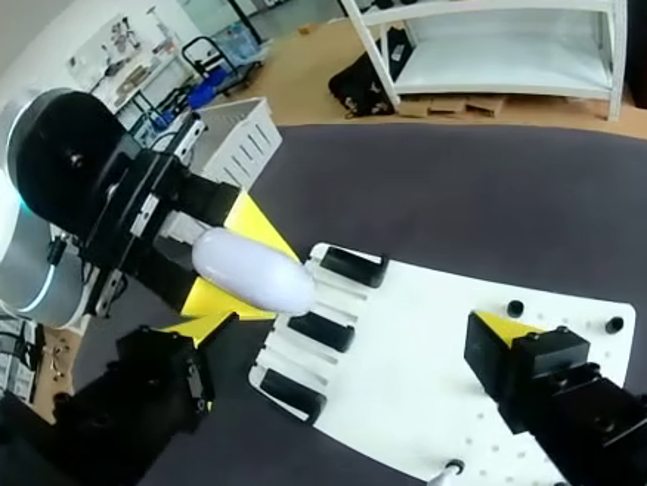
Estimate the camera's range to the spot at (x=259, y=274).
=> roughly 11.7cm
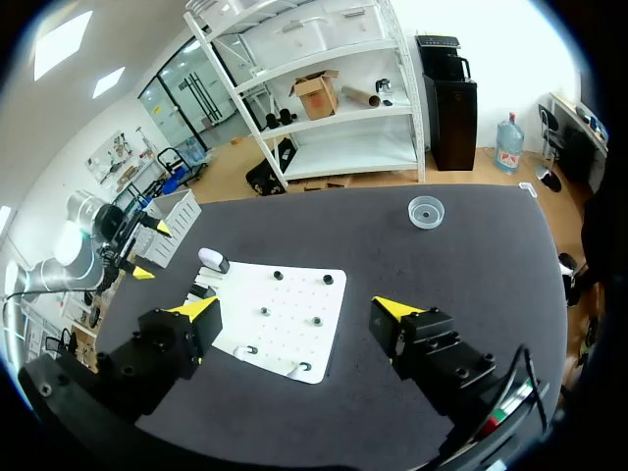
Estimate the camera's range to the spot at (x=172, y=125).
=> roughly 359.4cm
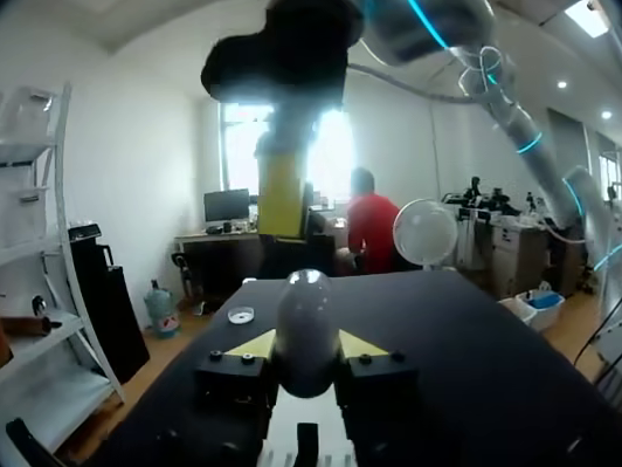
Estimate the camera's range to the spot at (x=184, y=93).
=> roughly 237.3cm
